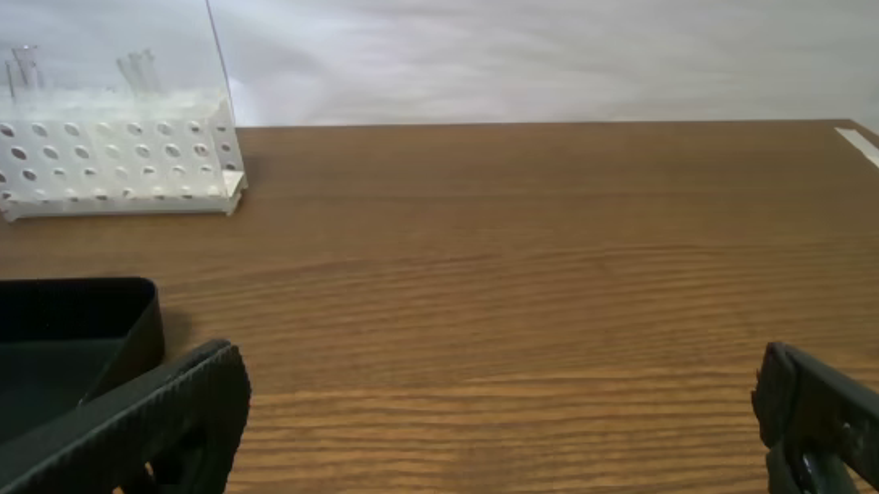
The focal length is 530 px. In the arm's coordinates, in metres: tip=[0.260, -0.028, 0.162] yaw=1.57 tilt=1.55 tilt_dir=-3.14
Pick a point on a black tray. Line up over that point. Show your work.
Black tray: at (73, 328)
Going straight down, the gripper lands: below the image
Gap right in the image ≈ -0.262 m
Gap up in the image ≈ 0.168 m
Image right, in the arm's axes = (cos(yaw), sin(yaw)) = (cos(1.57), sin(1.57)) = (0.001, 1.000)
Image up, in the arm's axes = (-sin(yaw), cos(yaw)) = (-1.000, 0.001)
Move = gap right × image right + gap up × image up = -0.262 × (0.001, 1.000) + 0.168 × (-1.000, 0.001) = (-0.168, -0.262) m
Goal = tip + move = (0.260, -0.028) + (-0.168, -0.262) = (0.092, -0.290) m
Length of the move = √((-0.168)² + (-0.262)²) = 0.311 m
Lined up to begin with (within 0.02 m)? 0.311 ≥ 0.02, so no
